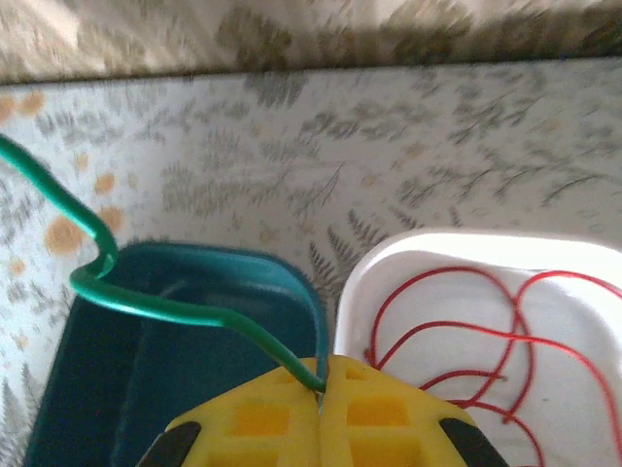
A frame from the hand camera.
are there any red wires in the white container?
yes, there are thin red wires lying in it.
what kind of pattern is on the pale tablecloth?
it has a print of leafy sprigs and ferns with some orange flowers.
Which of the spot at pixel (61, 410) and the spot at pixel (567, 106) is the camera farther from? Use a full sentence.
Of the spot at pixel (61, 410) and the spot at pixel (567, 106), the one farther from the camera is the spot at pixel (567, 106).
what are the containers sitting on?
a pale surface with a plant print
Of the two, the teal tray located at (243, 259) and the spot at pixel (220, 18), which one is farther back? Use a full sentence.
In terms of distance to the camera, between the teal tray located at (243, 259) and the spot at pixel (220, 18) the larger belongs to the spot at pixel (220, 18).
